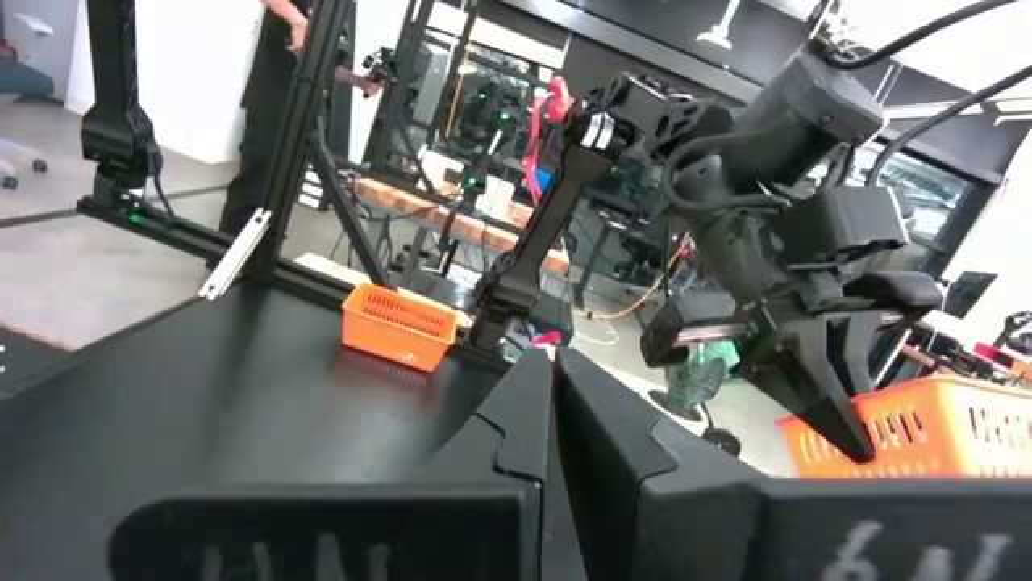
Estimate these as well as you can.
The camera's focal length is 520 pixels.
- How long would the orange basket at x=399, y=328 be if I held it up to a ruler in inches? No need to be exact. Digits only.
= 6
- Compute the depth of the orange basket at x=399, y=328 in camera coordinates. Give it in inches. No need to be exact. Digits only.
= 27
